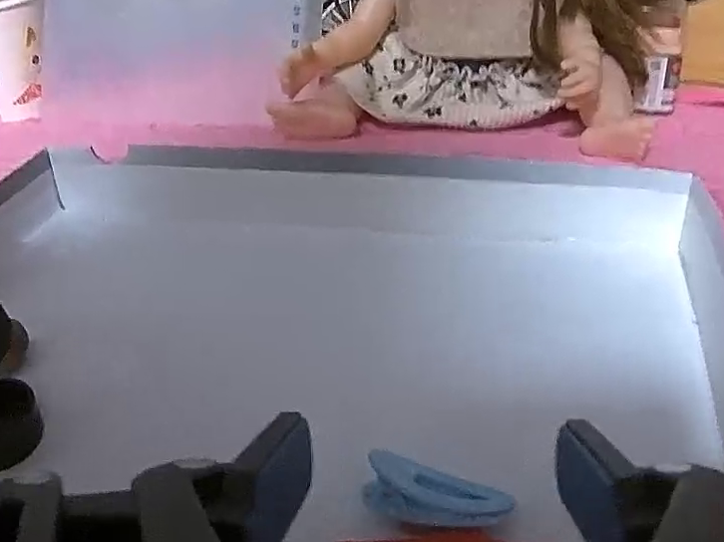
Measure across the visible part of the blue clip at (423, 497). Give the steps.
Real size ≈ 3.3 cm
Opposite edges: (374, 480), (494, 522)
Apparent size = √((494 − 374)² + (522 − 480)²) = 127 px
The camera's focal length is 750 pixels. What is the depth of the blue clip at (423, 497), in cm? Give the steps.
Distance from the camera = focal length × real size / apparent size = 750 × 3.3 / 127 = 19.5 cm
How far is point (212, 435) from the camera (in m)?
0.209
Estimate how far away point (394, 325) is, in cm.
25.5
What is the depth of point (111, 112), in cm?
47.2
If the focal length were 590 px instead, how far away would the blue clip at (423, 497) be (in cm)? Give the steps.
Distance from the camera = focal length × real size / apparent size = 590 × 3.3 / 127 = 15.3 cm
